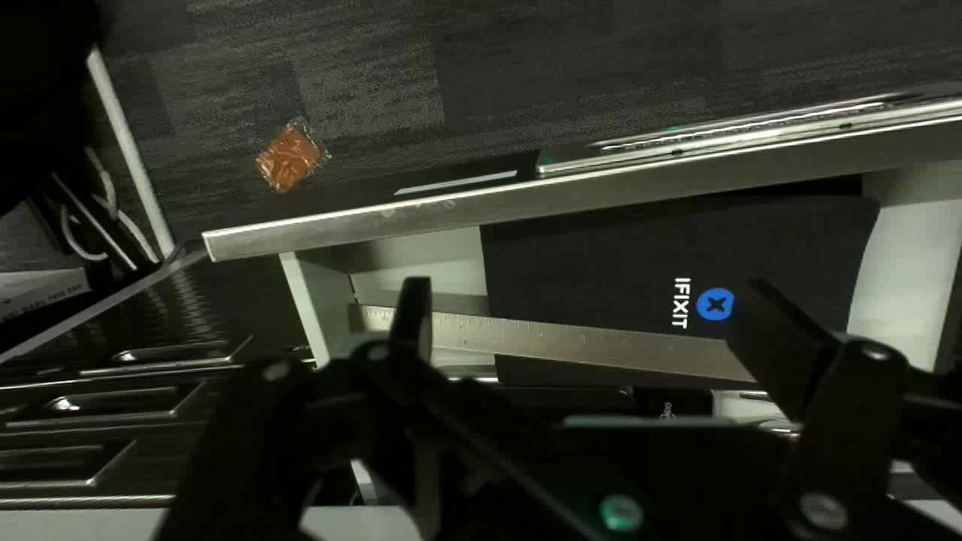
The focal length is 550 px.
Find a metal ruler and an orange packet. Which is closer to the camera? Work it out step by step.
Metal ruler: at (572, 341), depth: about 33.5 cm
Orange packet: at (291, 158), depth: about 114.1 cm
Depths: 33.5 < 114.1
Closer: metal ruler
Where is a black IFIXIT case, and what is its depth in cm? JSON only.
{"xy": [601, 255], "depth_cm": 31.6}
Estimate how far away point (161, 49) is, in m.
1.102
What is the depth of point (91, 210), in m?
1.295
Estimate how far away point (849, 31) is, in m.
0.868
